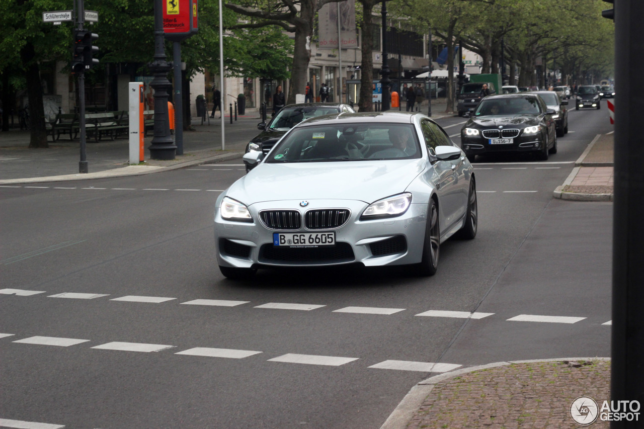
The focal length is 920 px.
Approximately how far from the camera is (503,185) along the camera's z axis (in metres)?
16.7

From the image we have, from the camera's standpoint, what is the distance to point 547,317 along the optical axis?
654cm

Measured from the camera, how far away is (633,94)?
3021mm

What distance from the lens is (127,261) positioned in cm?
962

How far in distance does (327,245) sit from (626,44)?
4692 mm

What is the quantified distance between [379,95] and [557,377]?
51828 millimetres

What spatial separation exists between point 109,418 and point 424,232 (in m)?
3.90

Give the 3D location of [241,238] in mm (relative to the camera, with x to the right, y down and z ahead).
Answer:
(-681, 205, 7805)

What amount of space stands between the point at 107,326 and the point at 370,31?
38818mm

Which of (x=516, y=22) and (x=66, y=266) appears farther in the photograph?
(x=516, y=22)

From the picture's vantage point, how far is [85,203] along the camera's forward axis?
50.6 ft

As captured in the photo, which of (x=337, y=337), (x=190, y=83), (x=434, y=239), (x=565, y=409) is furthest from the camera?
(x=190, y=83)

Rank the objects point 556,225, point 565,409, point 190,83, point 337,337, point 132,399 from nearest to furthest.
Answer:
point 565,409
point 132,399
point 337,337
point 556,225
point 190,83

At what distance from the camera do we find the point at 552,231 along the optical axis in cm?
1091

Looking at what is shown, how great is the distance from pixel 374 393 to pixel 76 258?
588 centimetres

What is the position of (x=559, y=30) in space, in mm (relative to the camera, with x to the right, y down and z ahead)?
(19308, -14947, 74812)

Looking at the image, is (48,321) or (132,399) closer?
(132,399)

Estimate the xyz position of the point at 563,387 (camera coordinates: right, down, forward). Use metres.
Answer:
(1.18, 0.84, 4.47)

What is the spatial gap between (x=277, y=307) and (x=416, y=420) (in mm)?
3174

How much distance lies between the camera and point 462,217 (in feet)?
32.6

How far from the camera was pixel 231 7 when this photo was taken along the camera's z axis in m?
35.4

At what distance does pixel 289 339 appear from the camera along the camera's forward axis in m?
6.12

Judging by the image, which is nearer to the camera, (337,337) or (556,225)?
(337,337)
